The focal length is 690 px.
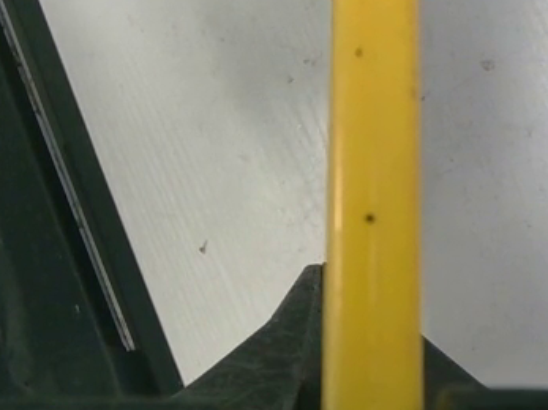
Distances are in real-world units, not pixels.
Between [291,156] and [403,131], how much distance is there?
243 millimetres

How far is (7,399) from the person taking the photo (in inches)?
15.17

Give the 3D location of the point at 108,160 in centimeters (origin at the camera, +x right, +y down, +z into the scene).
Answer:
(-8.3, -2.3, 36.0)

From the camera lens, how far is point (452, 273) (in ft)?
0.927

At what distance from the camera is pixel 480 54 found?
27.8cm

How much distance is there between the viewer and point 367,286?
6.8 centimetres

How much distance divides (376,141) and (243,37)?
0.265m

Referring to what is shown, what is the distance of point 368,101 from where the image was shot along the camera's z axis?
0.240 ft

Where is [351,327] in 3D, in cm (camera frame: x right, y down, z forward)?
(0.8, 1.2, 6.7)

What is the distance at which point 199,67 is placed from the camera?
1.103 feet

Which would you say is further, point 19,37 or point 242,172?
point 19,37

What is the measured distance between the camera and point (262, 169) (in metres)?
0.321

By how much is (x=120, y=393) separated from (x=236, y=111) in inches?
6.06

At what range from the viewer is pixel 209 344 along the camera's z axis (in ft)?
1.097

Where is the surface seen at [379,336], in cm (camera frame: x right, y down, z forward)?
(1.0, 1.3, 6.6)

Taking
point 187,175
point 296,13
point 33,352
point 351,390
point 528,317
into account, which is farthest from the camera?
point 33,352

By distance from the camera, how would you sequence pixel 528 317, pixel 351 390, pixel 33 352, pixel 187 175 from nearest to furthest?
pixel 351 390
pixel 528 317
pixel 187 175
pixel 33 352

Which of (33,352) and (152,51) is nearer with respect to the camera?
(152,51)

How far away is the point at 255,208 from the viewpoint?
1.062ft

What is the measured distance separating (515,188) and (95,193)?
0.211 metres

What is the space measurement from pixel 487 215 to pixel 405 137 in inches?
8.56

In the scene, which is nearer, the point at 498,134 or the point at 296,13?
the point at 498,134

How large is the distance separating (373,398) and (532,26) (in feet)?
0.799
